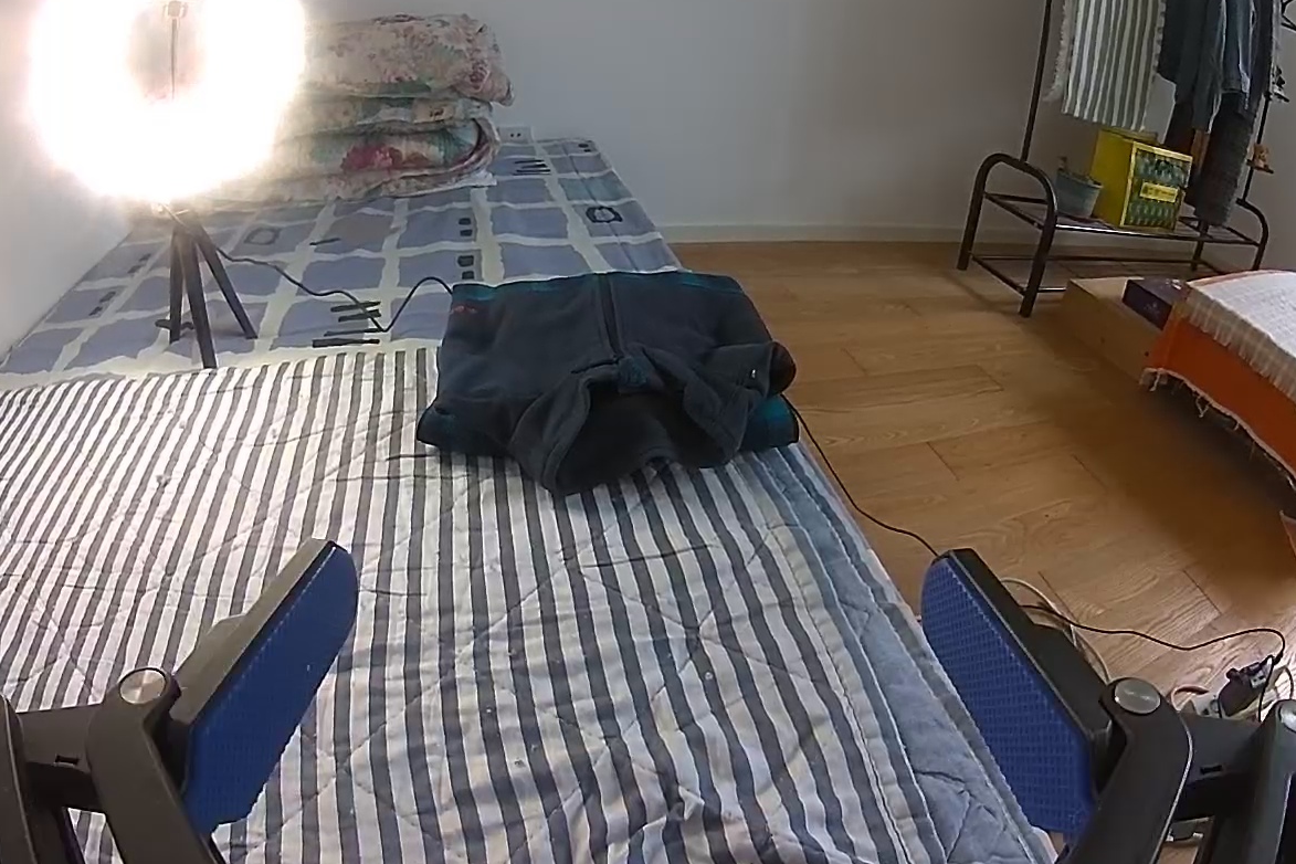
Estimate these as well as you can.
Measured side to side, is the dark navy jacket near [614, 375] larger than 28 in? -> no
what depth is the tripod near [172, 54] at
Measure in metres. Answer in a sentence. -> Along the camera's viewing axis, the tripod near [172, 54] is 0.65 m out.
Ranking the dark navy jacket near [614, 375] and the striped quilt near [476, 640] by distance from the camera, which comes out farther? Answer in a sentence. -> Seen from the camera, of the dark navy jacket near [614, 375] and the striped quilt near [476, 640] the further one is the dark navy jacket.
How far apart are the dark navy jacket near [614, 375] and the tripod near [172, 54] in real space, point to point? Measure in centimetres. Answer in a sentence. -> A straight line from the dark navy jacket near [614, 375] to the tripod near [172, 54] would be 69 cm long.
